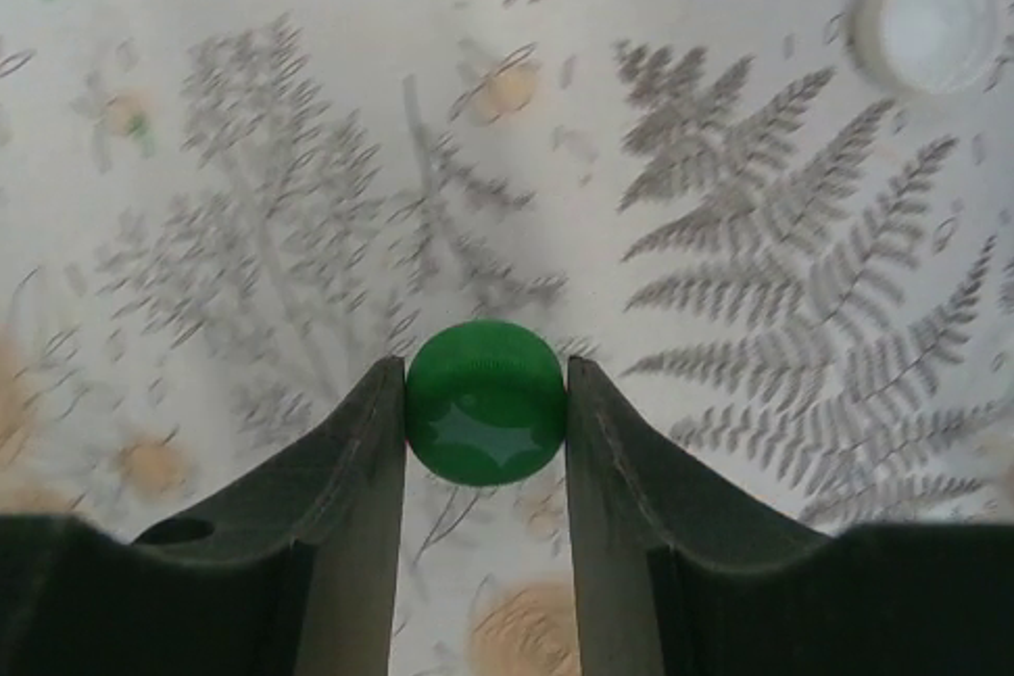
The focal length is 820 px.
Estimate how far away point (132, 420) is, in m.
0.210
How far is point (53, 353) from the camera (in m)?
0.206
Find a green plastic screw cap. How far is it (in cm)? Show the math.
Pixel: (485, 397)
Edge pixels: (485, 320), (485, 485)
Apparent span = 485 - 320 = 165 px
True span ≈ 2.7 cm
Distance = focal length × true span / apparent span = 820 × 2.7 / 165 = 13.4 cm
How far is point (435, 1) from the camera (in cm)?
19.5
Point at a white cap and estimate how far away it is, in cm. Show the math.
Pixel: (929, 26)
Edge pixels: (854, 23), (1006, 23)
Apparent span = 1006 - 854 = 152 px
True span ≈ 3.4 cm
Distance = focal length × true span / apparent span = 820 × 3.4 / 152 = 18.3 cm
